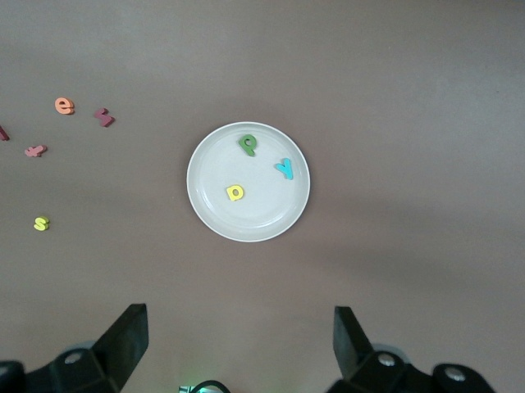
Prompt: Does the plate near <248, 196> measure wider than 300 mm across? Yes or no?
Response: no

